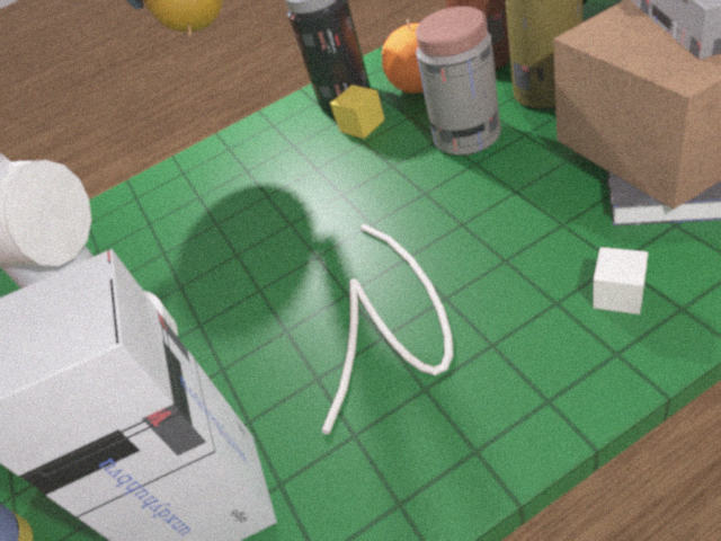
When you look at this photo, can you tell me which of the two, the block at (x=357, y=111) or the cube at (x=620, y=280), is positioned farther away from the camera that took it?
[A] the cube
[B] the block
B
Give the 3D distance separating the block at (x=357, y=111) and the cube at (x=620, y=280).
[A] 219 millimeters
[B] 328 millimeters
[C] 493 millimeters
B
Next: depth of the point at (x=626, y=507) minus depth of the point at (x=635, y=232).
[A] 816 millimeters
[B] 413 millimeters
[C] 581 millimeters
C
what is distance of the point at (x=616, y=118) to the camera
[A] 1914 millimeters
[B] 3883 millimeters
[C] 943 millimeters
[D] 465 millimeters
D
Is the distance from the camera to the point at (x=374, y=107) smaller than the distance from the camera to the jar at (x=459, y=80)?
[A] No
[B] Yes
A
